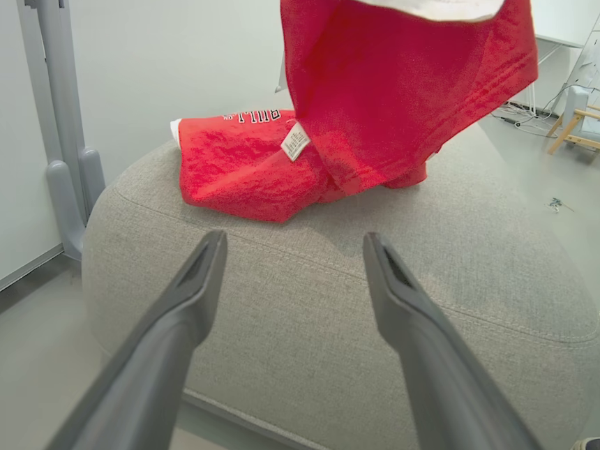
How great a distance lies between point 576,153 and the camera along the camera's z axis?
2243 mm

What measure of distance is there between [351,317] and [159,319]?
23.9 centimetres

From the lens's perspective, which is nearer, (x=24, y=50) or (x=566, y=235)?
(x=24, y=50)

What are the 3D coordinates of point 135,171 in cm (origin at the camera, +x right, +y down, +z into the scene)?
(-18.2, -5.9, 36.9)

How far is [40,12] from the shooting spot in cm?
44.7

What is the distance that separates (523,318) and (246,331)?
0.239 metres

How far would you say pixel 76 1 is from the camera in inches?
19.13

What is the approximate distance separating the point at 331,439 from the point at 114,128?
645 millimetres

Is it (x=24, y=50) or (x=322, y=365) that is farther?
(x=24, y=50)

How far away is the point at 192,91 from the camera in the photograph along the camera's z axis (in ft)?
2.804

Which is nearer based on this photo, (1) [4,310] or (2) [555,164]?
(1) [4,310]

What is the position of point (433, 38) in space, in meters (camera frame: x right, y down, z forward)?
(0.081, -0.113, 0.206)

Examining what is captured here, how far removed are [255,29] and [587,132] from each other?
2.070 meters

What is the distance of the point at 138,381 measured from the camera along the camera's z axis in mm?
60

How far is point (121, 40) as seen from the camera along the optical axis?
59.1cm

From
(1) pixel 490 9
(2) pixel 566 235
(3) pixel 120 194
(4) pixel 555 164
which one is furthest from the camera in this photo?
(4) pixel 555 164

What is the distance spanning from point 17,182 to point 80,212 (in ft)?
0.458

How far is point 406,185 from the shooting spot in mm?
384

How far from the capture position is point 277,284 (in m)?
0.302

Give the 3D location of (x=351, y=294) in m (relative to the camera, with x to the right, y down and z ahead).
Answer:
(0.044, 0.060, 0.295)

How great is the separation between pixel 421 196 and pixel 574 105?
2.287 metres

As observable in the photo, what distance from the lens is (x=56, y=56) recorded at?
489 mm

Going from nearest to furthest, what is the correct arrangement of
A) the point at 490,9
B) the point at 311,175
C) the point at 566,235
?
the point at 490,9 < the point at 311,175 < the point at 566,235
